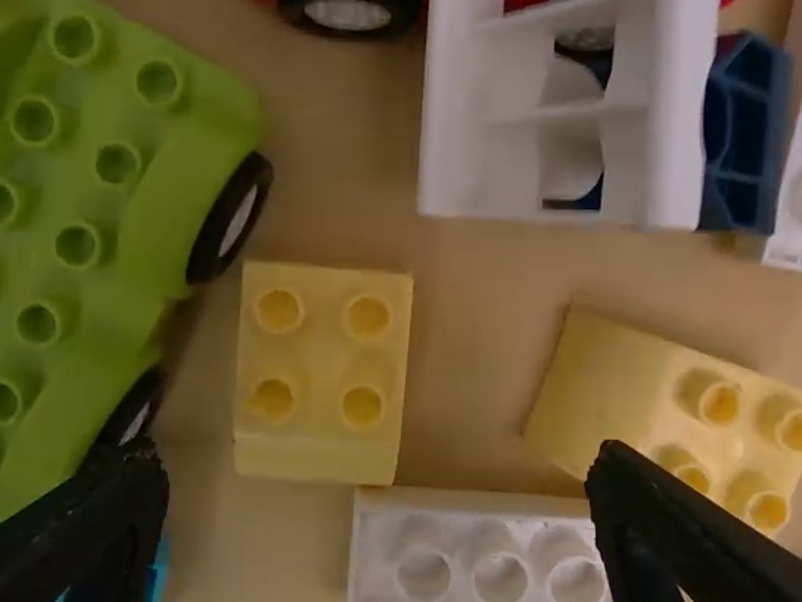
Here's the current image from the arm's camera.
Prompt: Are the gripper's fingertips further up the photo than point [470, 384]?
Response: No.

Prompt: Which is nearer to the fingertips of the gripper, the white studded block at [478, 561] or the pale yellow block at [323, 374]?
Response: The pale yellow block is nearest.

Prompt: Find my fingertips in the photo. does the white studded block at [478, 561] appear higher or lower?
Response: The white studded block at [478, 561] is lower in the photo.

